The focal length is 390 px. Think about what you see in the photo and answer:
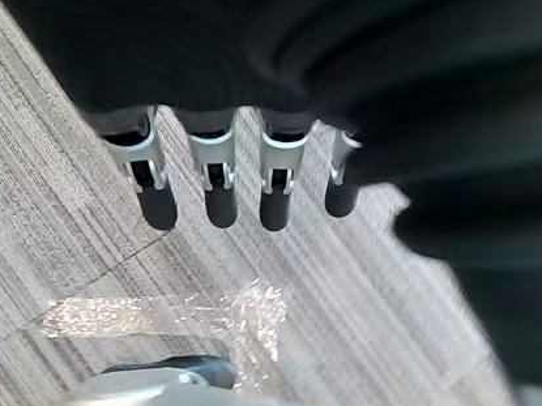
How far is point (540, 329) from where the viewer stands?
0.078 meters

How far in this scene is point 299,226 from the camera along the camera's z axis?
1.958ft

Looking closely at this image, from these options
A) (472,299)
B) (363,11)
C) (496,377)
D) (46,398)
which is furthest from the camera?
(496,377)

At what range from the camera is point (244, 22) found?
0.225 feet

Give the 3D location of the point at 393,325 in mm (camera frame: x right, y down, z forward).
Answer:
(185, 185, 584)

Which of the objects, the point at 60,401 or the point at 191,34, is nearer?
the point at 191,34

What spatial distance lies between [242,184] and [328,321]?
240 millimetres

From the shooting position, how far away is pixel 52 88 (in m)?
0.547

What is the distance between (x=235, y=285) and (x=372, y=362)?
235 mm

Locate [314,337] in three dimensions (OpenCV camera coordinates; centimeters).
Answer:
(6.3, 19.7, 56.0)

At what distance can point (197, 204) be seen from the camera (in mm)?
567

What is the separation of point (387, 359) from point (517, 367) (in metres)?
0.539

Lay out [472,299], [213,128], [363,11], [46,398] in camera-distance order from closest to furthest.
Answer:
[363,11] < [472,299] < [213,128] < [46,398]

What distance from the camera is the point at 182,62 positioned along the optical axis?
3.14 inches

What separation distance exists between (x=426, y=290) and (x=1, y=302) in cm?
59.8

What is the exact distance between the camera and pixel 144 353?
1.659 ft

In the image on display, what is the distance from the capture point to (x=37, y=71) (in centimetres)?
54.9

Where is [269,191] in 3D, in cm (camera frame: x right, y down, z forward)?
(-0.1, -0.5, 19.3)

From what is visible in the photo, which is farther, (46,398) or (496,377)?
(496,377)

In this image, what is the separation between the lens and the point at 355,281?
58.9 cm

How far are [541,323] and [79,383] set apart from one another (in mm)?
547

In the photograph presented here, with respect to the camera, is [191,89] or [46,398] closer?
[191,89]
